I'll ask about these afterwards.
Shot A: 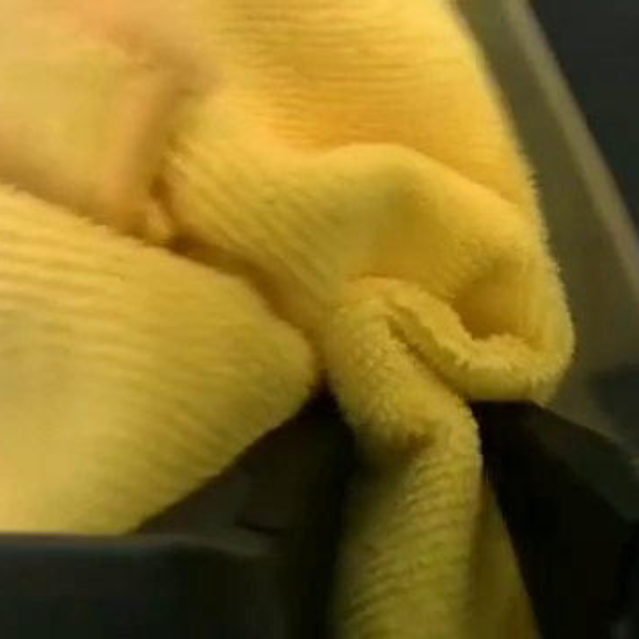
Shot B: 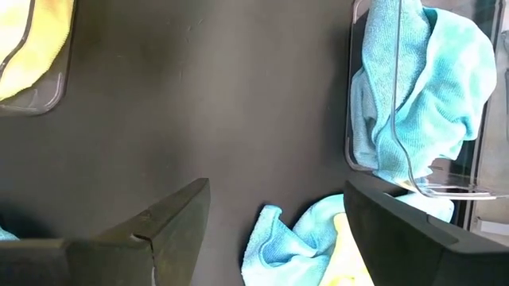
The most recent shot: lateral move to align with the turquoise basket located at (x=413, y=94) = Right: 16 cm.
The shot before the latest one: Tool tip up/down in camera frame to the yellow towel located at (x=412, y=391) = Up.
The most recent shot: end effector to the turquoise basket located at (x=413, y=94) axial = 18 cm.
